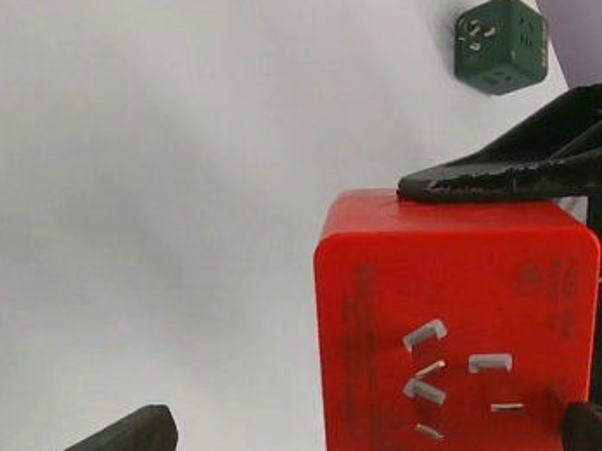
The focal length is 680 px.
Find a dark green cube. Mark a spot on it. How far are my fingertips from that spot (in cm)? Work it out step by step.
Where the fingertips would meet: pixel (363, 405), depth ≈ 14.9 cm
Dark green cube: pixel (499, 33), depth ≈ 53.6 cm
Ahead = object depth - fingertip depth = 53.6 - 14.9 = 38.7 cm
Right of the fingertips ≈ 10.2 cm
Down from the fingertips ≈ -24.6 cm
Total distance = sqrt(ahead^2 + right^2 + down^2) = sqrt(38.7^2 + 10.2^2 + (-24.6)^2) = 47.0 cm
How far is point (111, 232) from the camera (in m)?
0.35
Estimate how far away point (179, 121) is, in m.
0.38
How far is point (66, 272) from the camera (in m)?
0.33
